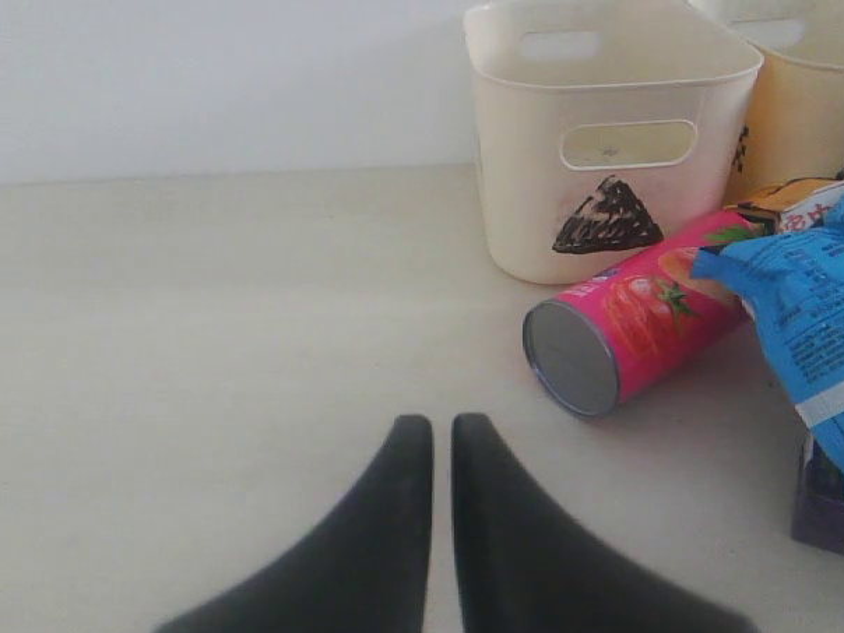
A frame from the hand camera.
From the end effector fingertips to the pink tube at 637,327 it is 0.25 meters.
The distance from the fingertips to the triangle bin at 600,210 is 0.35 meters.
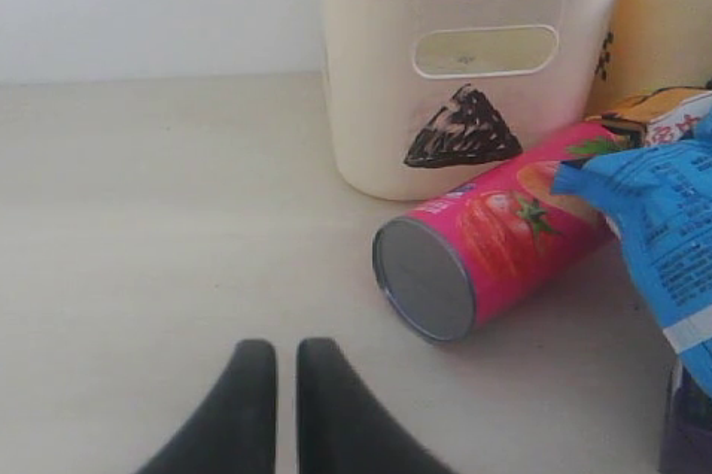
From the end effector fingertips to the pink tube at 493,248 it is 0.25 meters.
